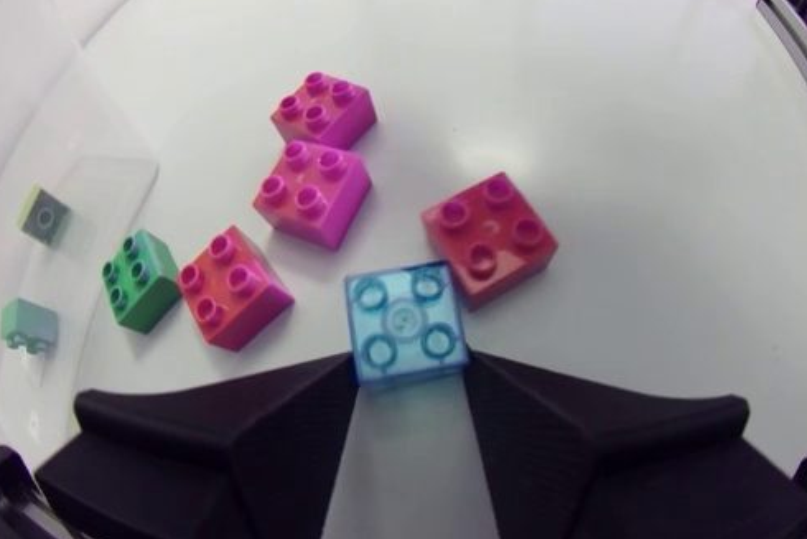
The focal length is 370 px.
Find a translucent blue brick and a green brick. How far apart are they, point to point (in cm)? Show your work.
Translucent blue brick: pixel (402, 312), depth: about 11.0 cm
Green brick: pixel (139, 274), depth: about 12.5 cm
Difference across the image: about 11.0 cm
Depth difference = 12.5 - 11.0 = 1.5 cm
Straight-line distance = sqrt(difference across the image^2 + depth difference^2) = sqrt(11.0^2 + 1.5^2) = 11.1 cm
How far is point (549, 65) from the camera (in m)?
0.161
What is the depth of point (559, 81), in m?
0.156
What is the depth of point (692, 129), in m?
0.139
